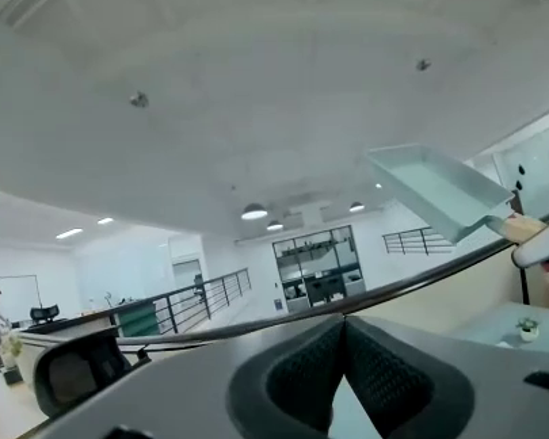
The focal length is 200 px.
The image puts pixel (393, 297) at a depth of 0.65 meters.
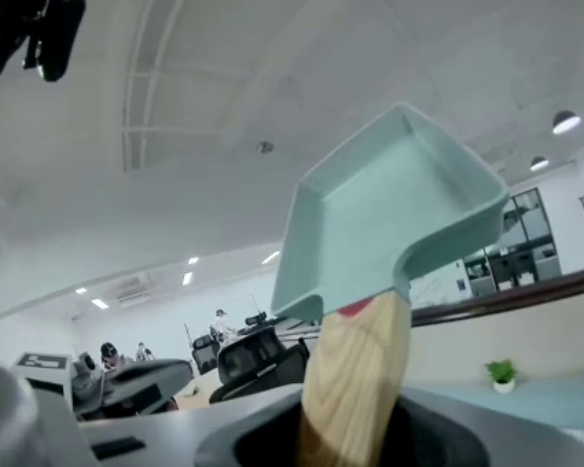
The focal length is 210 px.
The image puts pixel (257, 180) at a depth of 3.36 meters.
